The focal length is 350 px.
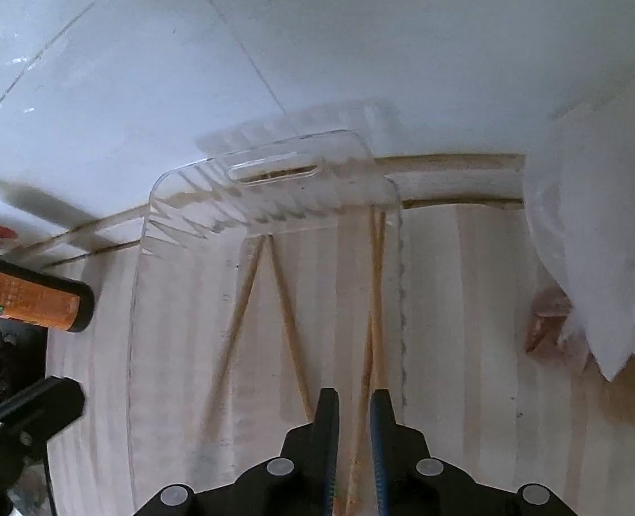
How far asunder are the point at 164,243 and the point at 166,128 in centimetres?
16.4

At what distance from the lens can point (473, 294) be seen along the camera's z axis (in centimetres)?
23.2

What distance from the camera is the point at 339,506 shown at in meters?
0.203

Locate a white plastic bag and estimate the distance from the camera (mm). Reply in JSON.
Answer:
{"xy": [620, 211], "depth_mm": 107}

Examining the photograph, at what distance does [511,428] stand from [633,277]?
0.145 metres

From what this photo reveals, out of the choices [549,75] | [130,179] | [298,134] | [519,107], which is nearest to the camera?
[549,75]

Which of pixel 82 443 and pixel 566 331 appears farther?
pixel 82 443

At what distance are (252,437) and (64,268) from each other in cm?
40.1

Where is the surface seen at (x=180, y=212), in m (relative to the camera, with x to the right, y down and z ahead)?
(-0.130, -0.046, 0.310)

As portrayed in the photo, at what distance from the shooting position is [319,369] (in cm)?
24.5

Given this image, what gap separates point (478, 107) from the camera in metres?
0.184

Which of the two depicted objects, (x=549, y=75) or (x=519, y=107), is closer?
(x=549, y=75)

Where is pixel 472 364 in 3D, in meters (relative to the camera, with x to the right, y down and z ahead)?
(0.108, 0.073, 0.217)

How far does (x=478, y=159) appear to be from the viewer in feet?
0.730

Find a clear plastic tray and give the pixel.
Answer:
[272,172]

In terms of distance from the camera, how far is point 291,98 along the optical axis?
0.195 meters

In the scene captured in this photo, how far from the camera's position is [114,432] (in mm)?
309

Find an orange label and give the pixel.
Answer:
(30, 298)

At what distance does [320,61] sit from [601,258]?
0.173 m

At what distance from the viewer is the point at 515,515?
1.91 inches
